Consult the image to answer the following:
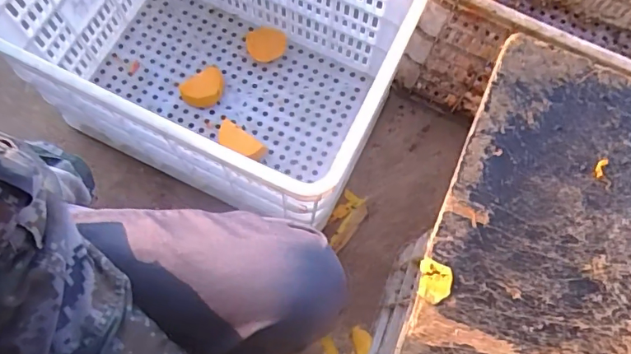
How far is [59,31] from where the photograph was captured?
2.656 ft

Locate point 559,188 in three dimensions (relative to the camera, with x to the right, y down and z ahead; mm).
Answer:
(276, 13, 559)

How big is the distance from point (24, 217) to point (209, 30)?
0.679 m

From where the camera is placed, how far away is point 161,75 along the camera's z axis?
35.97 inches

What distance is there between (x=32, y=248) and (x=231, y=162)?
0.250 m

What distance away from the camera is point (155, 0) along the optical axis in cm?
97.3

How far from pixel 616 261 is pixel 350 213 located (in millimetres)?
407

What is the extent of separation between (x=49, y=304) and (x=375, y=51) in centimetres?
65.7

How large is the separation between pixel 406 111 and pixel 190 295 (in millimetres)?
621

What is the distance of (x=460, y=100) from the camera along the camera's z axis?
86.4cm

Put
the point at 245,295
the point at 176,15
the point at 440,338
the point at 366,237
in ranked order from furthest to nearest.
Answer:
the point at 176,15, the point at 366,237, the point at 440,338, the point at 245,295

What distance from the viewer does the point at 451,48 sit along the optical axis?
74.9 centimetres

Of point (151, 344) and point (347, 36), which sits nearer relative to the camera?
point (151, 344)

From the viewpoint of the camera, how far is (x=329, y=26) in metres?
0.849

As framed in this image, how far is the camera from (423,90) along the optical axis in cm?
89.5

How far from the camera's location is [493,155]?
56.8 centimetres

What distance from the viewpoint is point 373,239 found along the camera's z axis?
0.837 m

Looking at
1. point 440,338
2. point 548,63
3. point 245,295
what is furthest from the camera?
point 548,63

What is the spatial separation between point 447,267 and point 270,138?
1.463 feet

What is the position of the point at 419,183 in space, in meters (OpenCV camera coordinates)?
(0.184, 0.012, 0.875)

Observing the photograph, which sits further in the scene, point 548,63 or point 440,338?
point 548,63

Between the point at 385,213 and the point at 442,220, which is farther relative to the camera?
the point at 385,213

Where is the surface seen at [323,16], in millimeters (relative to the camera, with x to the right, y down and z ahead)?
(13, -270, 835)
